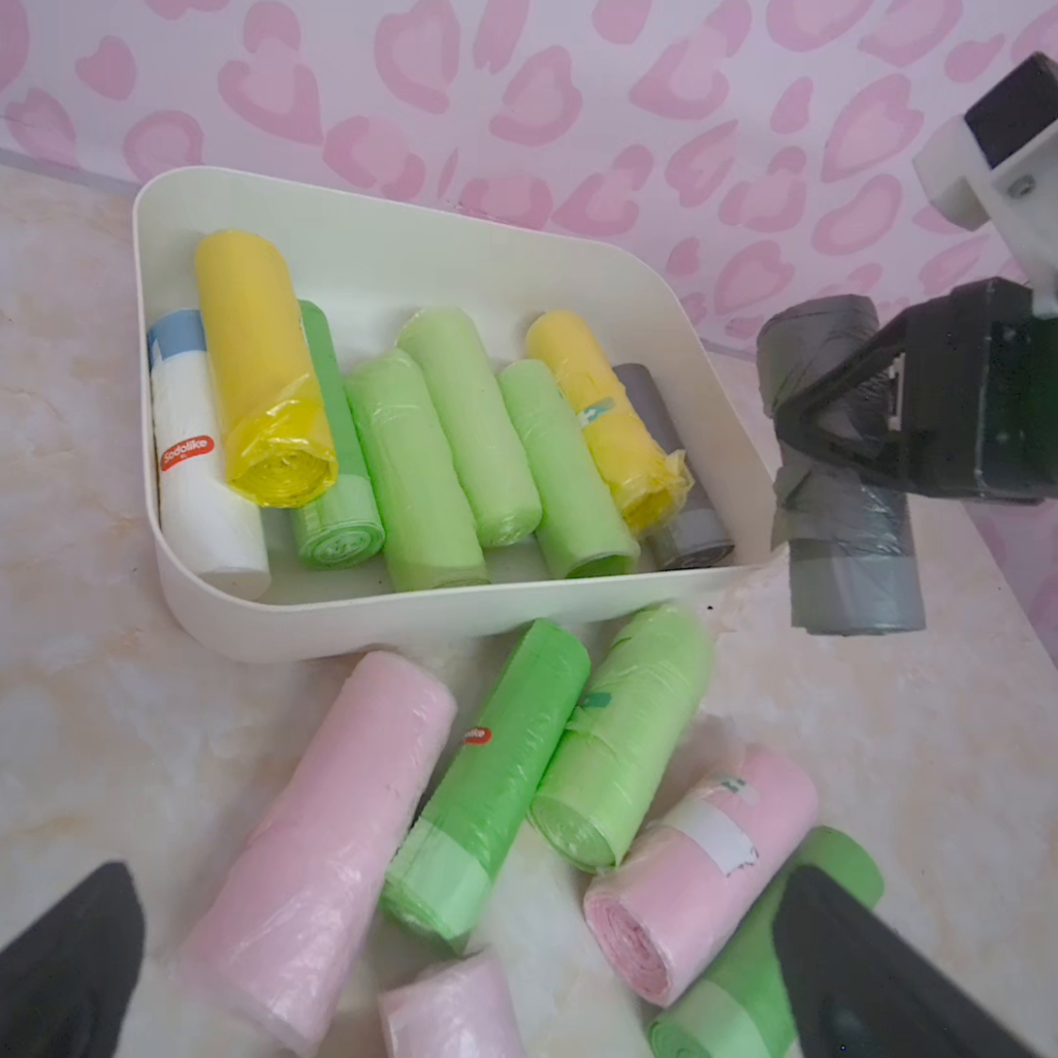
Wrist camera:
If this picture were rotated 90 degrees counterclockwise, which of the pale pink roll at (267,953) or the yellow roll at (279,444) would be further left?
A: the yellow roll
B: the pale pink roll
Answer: A
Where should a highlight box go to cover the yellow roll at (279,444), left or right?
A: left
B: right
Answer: A
